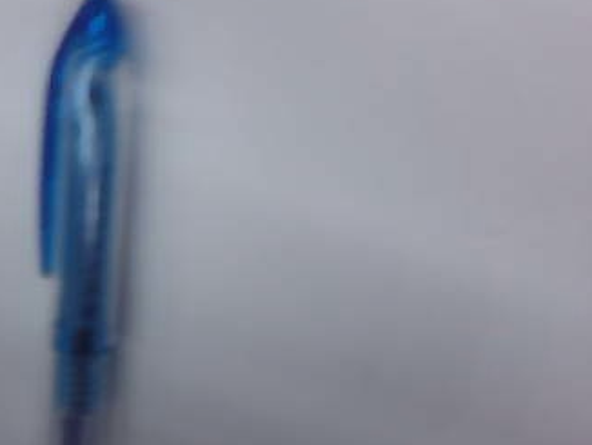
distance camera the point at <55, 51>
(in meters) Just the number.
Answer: 0.158
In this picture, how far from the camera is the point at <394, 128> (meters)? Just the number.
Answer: 0.162
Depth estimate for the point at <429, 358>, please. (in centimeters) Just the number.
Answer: 16.5
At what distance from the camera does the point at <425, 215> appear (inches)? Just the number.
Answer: 6.4
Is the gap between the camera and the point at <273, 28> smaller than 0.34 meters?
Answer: yes
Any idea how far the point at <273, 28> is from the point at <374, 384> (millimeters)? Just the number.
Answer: 72
